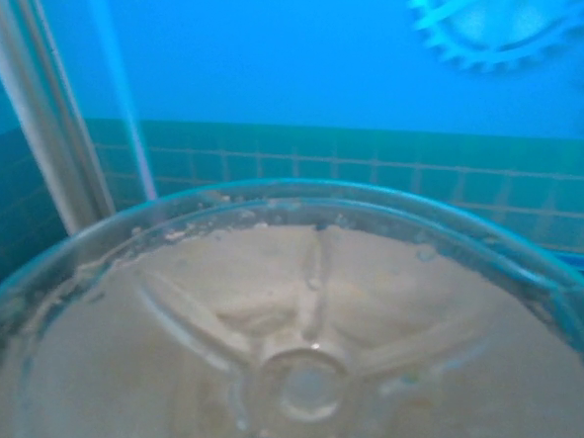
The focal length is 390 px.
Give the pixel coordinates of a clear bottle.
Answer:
[309, 356]

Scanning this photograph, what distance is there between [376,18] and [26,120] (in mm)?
342

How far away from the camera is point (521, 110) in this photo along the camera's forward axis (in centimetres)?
29.7

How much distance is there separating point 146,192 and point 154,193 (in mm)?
10

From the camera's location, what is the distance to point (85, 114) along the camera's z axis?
15.98 inches

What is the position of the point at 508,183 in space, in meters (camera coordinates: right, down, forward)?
(0.186, -0.031, 0.330)

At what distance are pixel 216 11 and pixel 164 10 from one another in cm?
4.9

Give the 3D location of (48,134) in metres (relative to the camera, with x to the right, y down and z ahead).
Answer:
(-0.252, -0.087, 0.393)

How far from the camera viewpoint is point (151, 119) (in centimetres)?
38.8

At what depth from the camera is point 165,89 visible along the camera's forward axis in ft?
1.202

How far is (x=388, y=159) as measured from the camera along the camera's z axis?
34.7 cm

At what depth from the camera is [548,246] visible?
350mm

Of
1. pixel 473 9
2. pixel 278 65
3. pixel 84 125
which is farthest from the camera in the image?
pixel 84 125

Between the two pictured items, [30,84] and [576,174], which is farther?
[30,84]

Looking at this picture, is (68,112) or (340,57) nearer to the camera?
(340,57)

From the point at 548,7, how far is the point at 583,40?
34mm

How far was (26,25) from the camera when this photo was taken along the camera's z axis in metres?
0.346

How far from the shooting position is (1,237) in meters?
0.370
